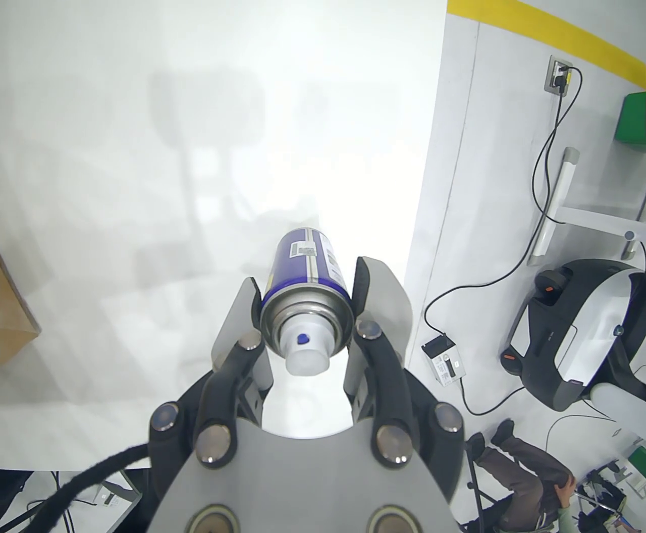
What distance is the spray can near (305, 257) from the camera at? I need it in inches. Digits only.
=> 4.7
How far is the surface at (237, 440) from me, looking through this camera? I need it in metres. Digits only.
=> 0.061
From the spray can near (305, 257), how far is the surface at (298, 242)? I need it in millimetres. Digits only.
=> 21
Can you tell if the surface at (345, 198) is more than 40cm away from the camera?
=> Nope.
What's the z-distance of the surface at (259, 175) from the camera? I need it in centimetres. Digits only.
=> 17.9
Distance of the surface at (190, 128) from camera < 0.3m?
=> Yep.
